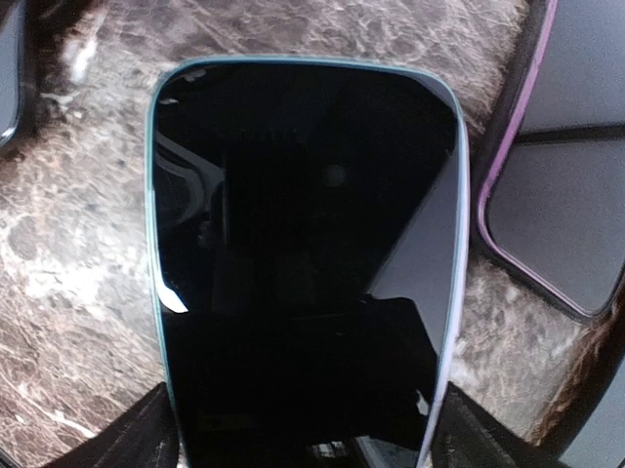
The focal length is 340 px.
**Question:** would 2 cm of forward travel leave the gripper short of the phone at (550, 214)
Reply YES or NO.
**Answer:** NO.

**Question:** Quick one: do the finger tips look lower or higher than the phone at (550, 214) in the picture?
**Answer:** In the picture, the finger tips appear lower than the phone at (550, 214).

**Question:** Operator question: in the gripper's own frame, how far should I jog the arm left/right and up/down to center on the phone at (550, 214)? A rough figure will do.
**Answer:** Move 7 cm to the right and 6 cm up.

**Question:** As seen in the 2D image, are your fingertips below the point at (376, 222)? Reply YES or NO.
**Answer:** YES.

